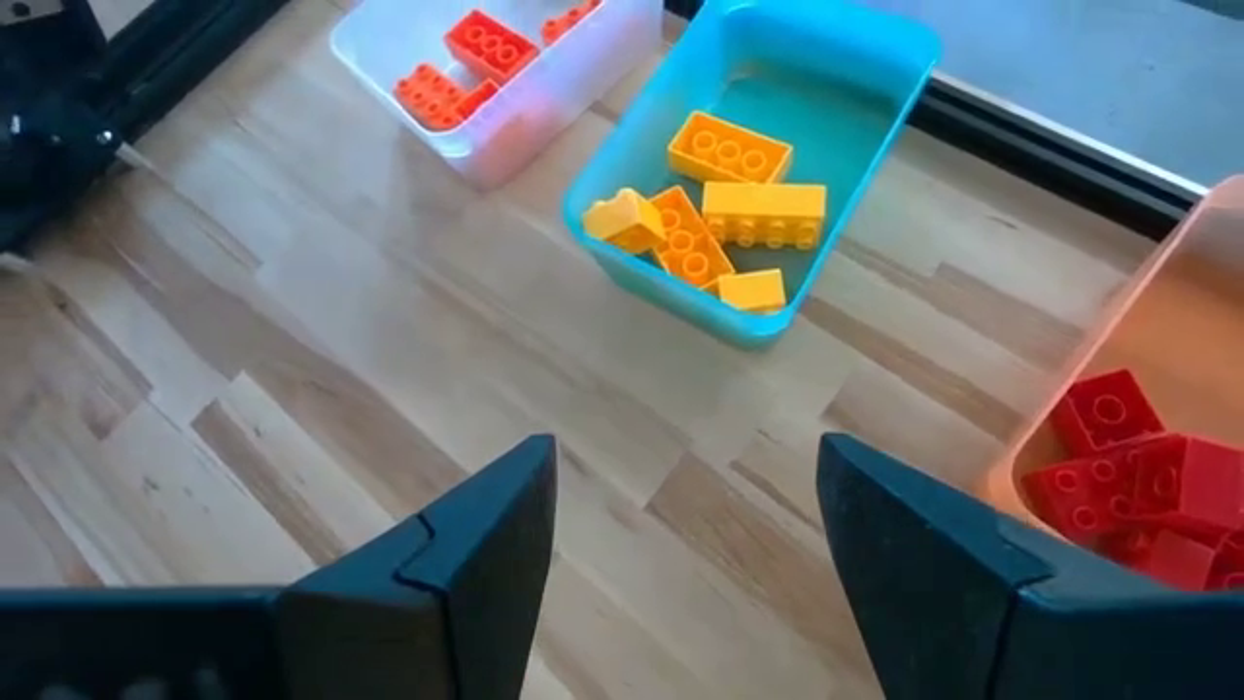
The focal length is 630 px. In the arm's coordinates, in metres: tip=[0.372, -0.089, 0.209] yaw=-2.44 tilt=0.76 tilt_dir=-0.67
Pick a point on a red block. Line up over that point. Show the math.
Red block: at (1103, 417)
Going straight down, the gripper lands at: (741, 555)
Error right in the picture ≈ 0.169 m
Error up in the picture ≈ 0.057 m
Picture right, in the arm's axes = (cos(yaw), sin(yaw)) = (cos(-2.44), sin(-2.44)) = (-0.764, -0.645)
Picture up, in the arm's axes = (-sin(yaw), cos(yaw)) = (0.645, -0.764)
Move = error right · picture right + error up · picture up = 0.169 · (-0.764, -0.645) + 0.057 · (0.645, -0.764) = (-0.092, -0.153) m
New position = tip + move = (0.372, -0.089) + (-0.092, -0.153) = (0.280, -0.242) m
Distance to move = √((-0.092)² + (-0.153)²) = 0.179 m
Lined up to begin with (within 0.02 m)? 0.179 ≥ 0.02, so no
